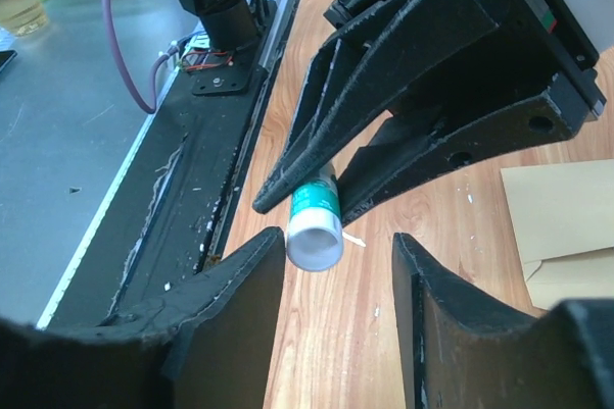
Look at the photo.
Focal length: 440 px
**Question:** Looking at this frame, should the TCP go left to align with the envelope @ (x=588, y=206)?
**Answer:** No.

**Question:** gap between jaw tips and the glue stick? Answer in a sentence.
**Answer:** The separation between the fingertips and the glue stick measures 0.8 centimeters.

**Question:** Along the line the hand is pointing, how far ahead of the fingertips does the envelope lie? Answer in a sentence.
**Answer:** The approach-axis offset between the TCP and the envelope is 12.8 centimeters.

